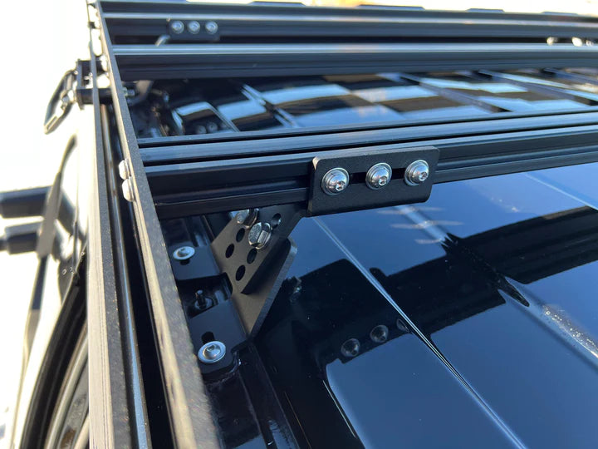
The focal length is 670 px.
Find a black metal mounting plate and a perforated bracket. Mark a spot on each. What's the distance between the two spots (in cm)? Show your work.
Black metal mounting plate: pixel (359, 185), depth: about 53.3 cm
Perforated bracket: pixel (272, 225), depth: about 55.8 cm
Gap across the image: about 7.7 cm
Depth gap = 55.8 - 53.3 = 2.5 cm
Total distance = sqrt(gap across the image^2 + depth gap^2) = sqrt(7.7^2 + 2.5^2) = 8.1 cm
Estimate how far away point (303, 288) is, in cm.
61.6
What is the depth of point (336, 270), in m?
0.634
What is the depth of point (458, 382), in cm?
52.3
